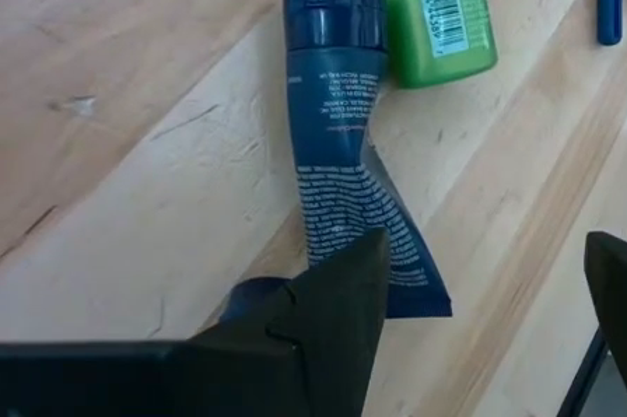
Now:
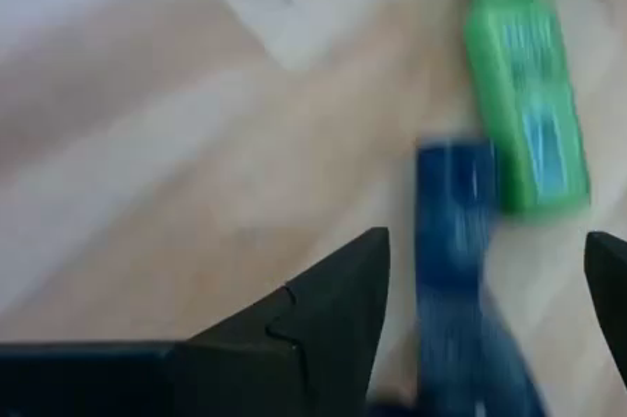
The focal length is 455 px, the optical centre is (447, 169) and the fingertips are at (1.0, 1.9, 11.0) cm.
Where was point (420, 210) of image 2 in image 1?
[290, 69]
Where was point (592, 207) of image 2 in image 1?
[503, 79]
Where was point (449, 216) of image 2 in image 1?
[325, 65]
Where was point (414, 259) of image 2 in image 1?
[290, 131]
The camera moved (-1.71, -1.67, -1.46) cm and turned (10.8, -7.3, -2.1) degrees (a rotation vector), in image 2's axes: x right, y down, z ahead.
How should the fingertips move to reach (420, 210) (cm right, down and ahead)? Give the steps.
Match in image 1: (290, 69)
Lens distortion: small
Without the rotation = (290, 69) rotated by (-10.8, 7.3, 2.1) degrees = (357, 154)
Shift in x = 357 − 420 = -63 px
Pixels from centre = 357 − 447 = -90 px
Depth = (focal length × move right − pixels from centre × move ahead) ÷ shift = (455 × (-1.71) − (-90) × (-1.46)) ÷ (-63) = (-778.05 − 131.4) ÷ (-63) = -909.45 ÷ (-63) = 14.4 cm
Right of the camera = (x − centre x) × depth ÷ focal length = (420 − 447) × 14.4 ÷ 455 = -0.9 cm
Down from the camera = (y − centre y) × depth ÷ focal length = (210 − 169) × 14.4 ÷ 455 = 1.3 cm
From the fingertips = (right, down, depth) − fingertips = (-0.9, 1.3, 14.4) − (1.0, 1.9, 11.0) = (-1.9, -0.6, 3.4) cm
Between the fingers? no
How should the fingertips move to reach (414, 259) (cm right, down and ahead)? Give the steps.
Match in image 1: (290, 131)
Lens distortion: small
Without the rotation = (290, 131) rotated by (-10.8, 7.3, 2.1) degrees = (352, 212)
Shift in x = 352 − 414 = -62 px
Pixels from centre = 352 − 447 = -95 px
Depth = (focal length × move right − pixels from centre × move ahead) ÷ shift = (455 × (-1.71) − (-95) × (-1.46)) ÷ (-62) = (-778.05 − 138.7) ÷ (-62) = -916.75 ÷ (-62) = 14.8 cm
Right of the camera = (x − centre x) × depth ÷ focal length = (414 − 447) × 14.8 ÷ 455 = -1.1 cm
Down from the camera = (y − centre y) × depth ÷ focal length = (259 − 169) × 14.8 ÷ 455 = 2.9 cm
From the fingertips = (right, down, depth) − fingertips = (-1.1, 2.9, 14.8) − (1.0, 1.9, 11.0) = (-2.1, 1.0, 3.8) cm
Between the fingers? no
